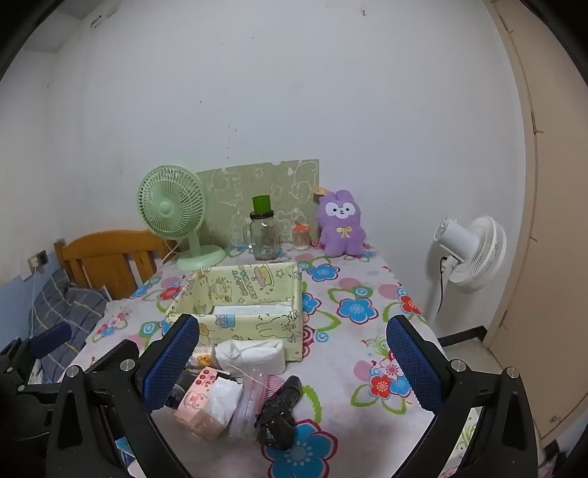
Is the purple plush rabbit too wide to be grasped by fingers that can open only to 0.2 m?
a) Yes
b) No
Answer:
b
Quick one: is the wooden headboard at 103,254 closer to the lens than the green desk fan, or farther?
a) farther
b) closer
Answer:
a
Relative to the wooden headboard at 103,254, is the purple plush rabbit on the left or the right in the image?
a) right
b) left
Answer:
a
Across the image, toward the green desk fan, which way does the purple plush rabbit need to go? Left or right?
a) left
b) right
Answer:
a
